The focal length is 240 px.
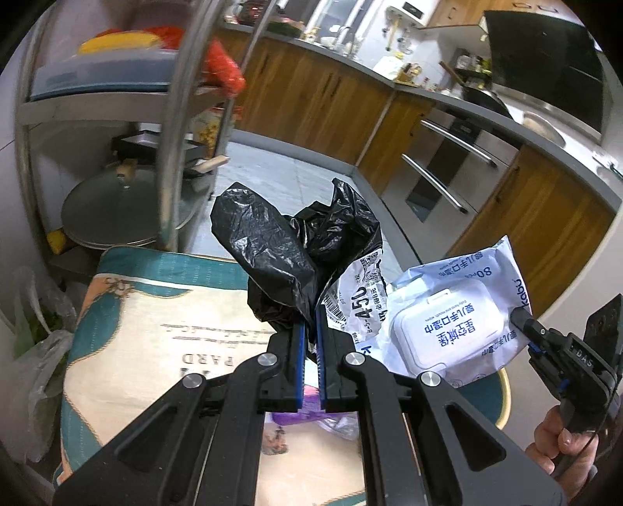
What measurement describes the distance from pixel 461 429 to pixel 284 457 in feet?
0.77

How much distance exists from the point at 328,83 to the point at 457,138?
0.91 metres

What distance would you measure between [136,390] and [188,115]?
1.057ft

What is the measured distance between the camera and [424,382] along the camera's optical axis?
0.06 m

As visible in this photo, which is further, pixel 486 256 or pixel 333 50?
pixel 333 50

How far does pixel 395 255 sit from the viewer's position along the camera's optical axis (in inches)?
42.98

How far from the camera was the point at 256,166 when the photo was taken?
4.108ft

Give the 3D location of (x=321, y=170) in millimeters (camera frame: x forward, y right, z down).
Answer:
(1584, 93, -587)

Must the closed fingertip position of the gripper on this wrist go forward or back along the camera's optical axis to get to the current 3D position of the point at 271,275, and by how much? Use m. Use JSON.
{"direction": "back", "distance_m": 0.026}

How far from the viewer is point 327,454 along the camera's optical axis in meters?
0.21

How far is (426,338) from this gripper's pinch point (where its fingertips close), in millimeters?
113

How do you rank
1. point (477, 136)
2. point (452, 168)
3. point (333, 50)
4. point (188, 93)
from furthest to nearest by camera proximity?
point (333, 50) → point (452, 168) → point (477, 136) → point (188, 93)

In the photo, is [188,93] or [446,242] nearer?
[188,93]

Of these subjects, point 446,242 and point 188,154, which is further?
point 446,242

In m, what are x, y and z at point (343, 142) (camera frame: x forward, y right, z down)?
(1.513, 0.243, -0.783)

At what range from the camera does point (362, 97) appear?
1287mm

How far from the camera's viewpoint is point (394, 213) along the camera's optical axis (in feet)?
3.79

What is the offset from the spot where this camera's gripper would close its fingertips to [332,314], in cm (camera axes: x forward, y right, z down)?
(-0.7, 1.3, -0.4)

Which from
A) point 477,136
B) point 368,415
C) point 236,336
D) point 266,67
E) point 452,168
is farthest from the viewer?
point 266,67

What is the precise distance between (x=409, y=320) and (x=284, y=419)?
16.3cm

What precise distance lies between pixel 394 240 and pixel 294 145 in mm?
917

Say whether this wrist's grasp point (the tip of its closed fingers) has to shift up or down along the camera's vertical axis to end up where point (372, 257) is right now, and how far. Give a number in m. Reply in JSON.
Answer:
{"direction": "up", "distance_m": 0.034}

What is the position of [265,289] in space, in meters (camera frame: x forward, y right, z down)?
(0.106, -0.019, 0.015)

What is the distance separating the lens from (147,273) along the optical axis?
0.29m

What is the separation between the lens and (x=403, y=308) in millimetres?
202

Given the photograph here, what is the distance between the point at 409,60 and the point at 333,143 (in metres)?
1.01

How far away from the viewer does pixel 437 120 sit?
0.89 meters
